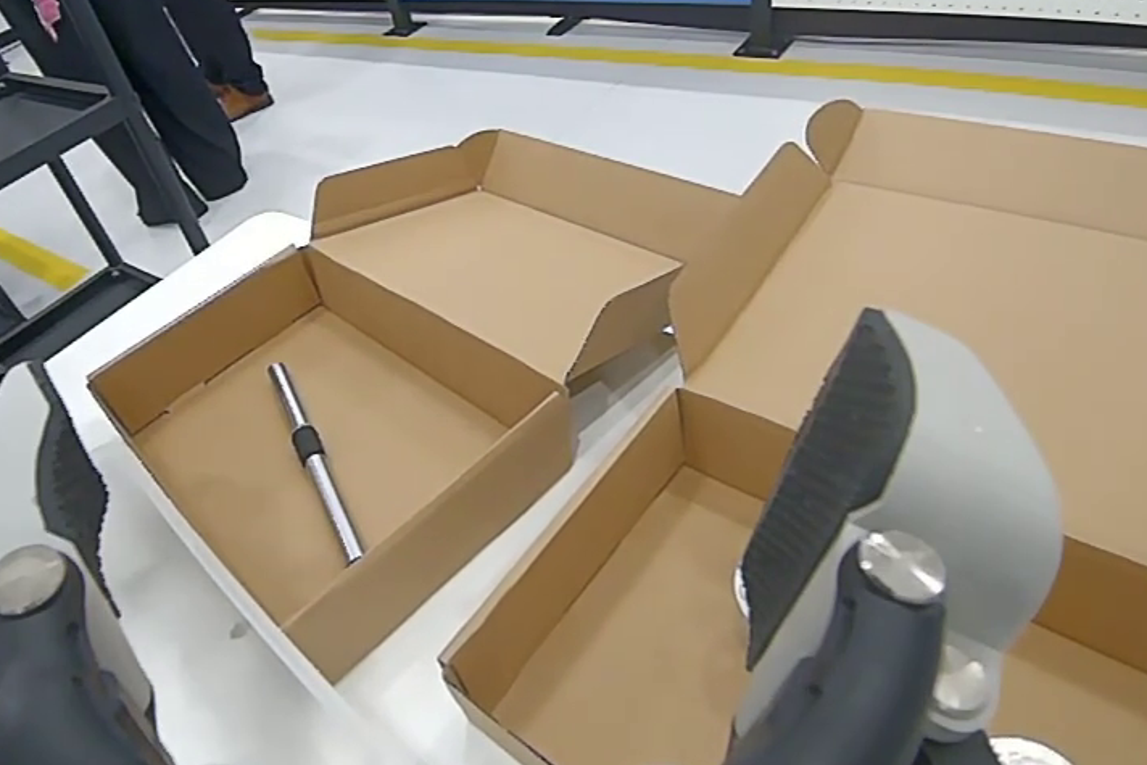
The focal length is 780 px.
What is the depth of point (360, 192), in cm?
70.0
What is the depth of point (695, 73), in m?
2.085
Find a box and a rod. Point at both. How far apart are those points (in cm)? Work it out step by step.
Box: at (443, 435), depth ≈ 53.9 cm
Rod: at (308, 442), depth ≈ 54.4 cm
Difference across the image ≈ 9.4 cm
Depth difference = 54.4 - 53.9 = 0.5 cm
Distance = √(difference across the image² + depth difference²) = √(9.4² + 0.5²) = 9.4 cm
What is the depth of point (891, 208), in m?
0.500
